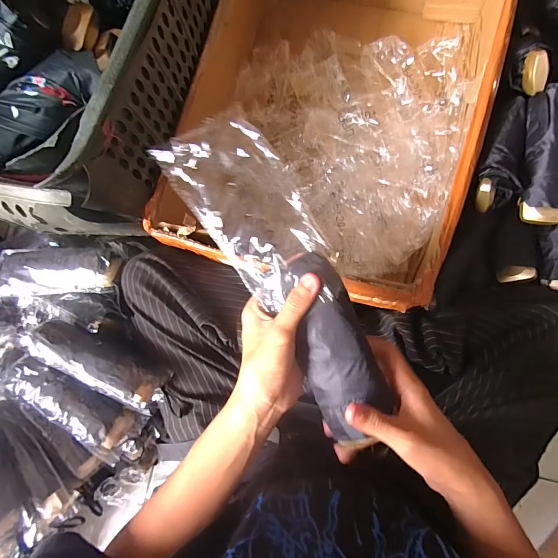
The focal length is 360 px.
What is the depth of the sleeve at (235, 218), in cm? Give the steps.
Endpoints: (154, 148), (278, 313)
Actual size ~ 18.7 cm
Apparent size = sqrt((278 - 154)**2 + (313 - 148)**2) = 206 px
Depth = focal length * actual size / apparent size = 360 * 18.7 / 206 = 32.7 cm
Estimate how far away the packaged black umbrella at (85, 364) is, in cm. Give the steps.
Endpoints: (24, 331), (160, 400)
Actual size ~ 20.2 cm
Apparent size = sqrt((160 - 24)**2 + (400 - 331)**2) = 153 px
Depth = focal length * actual size / apparent size = 360 * 20.2 / 153 = 47.5 cm
